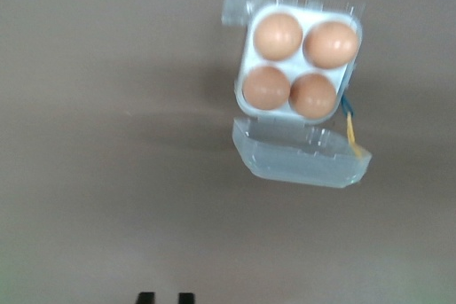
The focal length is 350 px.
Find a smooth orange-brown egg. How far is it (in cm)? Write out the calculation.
Pixel: (313, 93)
Opposite edges: (290, 96), (335, 96)
Size in the image = 335 - 290 = 45 px
Actual size ≈ 4.2 cm
Distance = focal length × actual size / size in the image = 350 × 4.2 / 45 = 32.7 cm
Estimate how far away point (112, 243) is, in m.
0.471
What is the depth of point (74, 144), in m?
0.396
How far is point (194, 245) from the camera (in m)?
0.474
